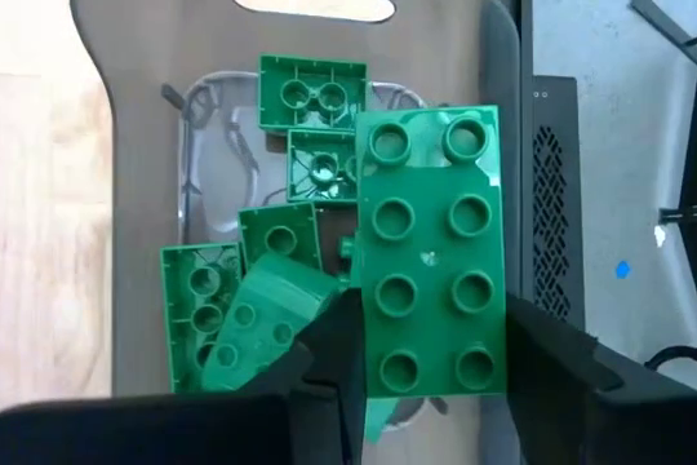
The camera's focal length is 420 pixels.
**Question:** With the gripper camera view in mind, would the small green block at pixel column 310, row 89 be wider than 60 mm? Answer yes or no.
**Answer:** No.

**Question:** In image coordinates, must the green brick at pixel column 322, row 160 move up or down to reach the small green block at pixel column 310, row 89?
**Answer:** Up.

